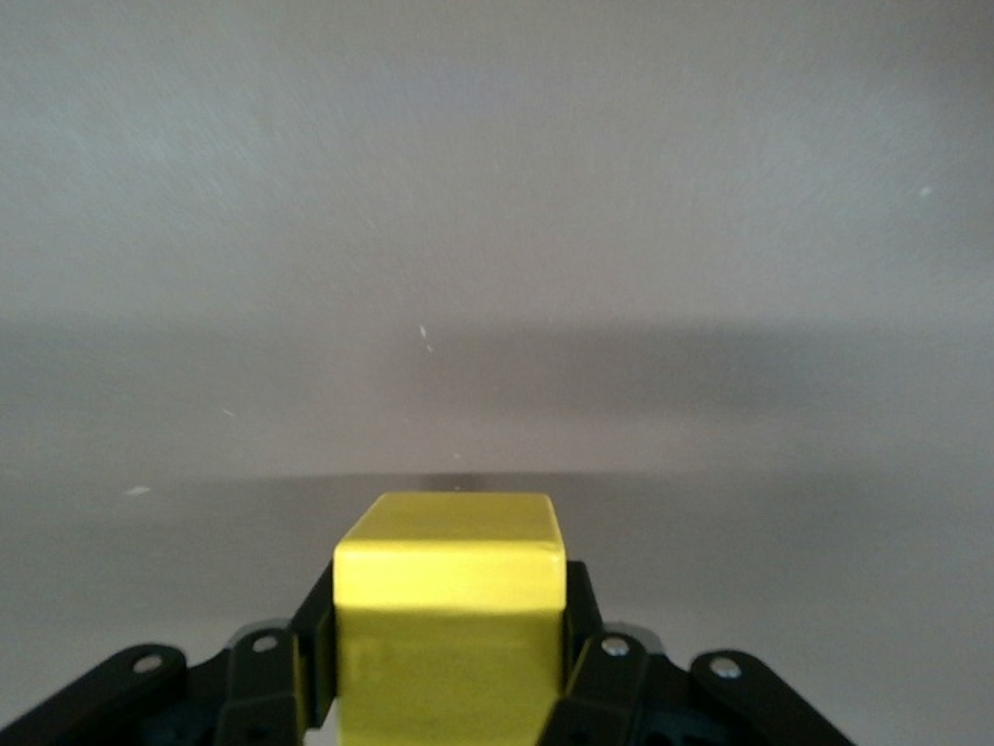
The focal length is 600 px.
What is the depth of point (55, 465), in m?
0.20
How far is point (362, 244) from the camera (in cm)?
18.9
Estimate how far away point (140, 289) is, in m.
0.19
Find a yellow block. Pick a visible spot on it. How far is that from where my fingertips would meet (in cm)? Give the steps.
Where the fingertips would meet: pixel (461, 594), depth ≈ 16.4 cm
Yellow block: pixel (452, 560), depth ≈ 13.3 cm
Ahead = object depth - fingertip depth = 13.3 - 16.4 = -3.1 cm
Right of the fingertips ≈ 0.0 cm
Down from the fingertips ≈ -1.9 cm
Distance = √(ahead² + right² + down²) = √((-3.1)² + 0.0² + (-1.9)²) = 3.6 cm
